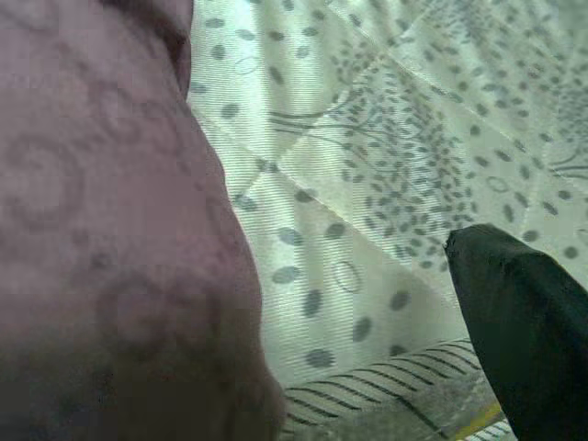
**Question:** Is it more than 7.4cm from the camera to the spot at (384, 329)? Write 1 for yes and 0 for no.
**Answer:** 1

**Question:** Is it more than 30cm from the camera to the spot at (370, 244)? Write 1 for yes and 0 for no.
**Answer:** 0

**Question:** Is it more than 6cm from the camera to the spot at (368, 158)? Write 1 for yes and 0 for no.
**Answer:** 1

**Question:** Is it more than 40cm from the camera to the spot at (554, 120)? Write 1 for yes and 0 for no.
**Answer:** 0

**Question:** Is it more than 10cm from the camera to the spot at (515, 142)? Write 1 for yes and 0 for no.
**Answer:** 1

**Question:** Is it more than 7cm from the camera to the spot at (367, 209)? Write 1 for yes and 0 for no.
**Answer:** 1

